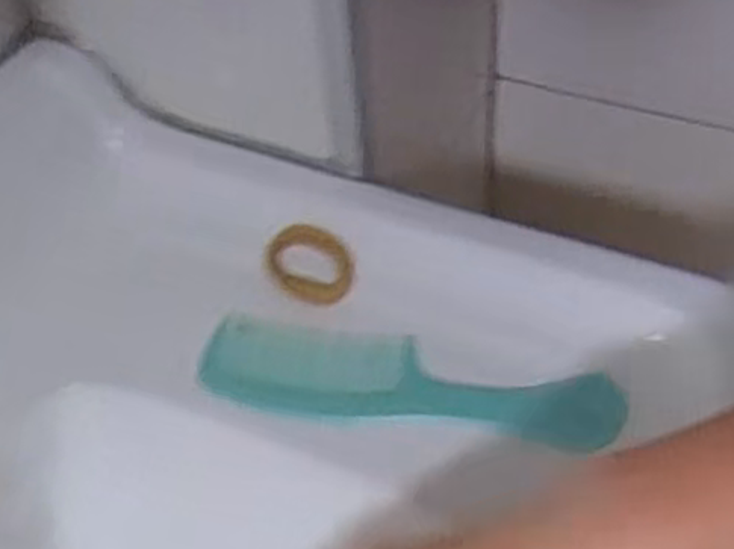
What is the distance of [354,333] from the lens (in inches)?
22.18

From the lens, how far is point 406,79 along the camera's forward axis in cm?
77.9

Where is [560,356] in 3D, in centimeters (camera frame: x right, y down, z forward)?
(10.1, 4.3, 53.0)

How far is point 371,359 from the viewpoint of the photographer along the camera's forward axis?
1.755ft

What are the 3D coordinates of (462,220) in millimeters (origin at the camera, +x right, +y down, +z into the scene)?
(53, -30, 560)

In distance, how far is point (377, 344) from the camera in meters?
0.54

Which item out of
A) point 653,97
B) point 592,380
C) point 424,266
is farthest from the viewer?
point 653,97

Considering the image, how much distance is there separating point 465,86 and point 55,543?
461 mm

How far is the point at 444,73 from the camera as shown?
78.2 cm

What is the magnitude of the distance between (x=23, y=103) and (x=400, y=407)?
28.3cm

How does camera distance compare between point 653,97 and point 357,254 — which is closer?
point 357,254

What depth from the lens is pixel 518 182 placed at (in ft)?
2.74

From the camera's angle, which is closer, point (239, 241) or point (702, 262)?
point (239, 241)

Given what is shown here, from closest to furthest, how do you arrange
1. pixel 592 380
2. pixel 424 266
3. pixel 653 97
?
pixel 592 380
pixel 424 266
pixel 653 97

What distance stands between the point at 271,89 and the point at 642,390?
0.947 feet

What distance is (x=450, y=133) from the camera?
32.39 inches

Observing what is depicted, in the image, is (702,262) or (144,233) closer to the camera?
(144,233)

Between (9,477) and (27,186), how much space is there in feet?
0.55

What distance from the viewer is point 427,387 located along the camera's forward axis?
0.52 meters

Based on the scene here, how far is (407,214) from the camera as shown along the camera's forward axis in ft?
1.87

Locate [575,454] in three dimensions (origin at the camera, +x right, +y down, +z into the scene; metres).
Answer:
(0.103, 0.089, 0.501)

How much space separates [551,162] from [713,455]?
1.624ft
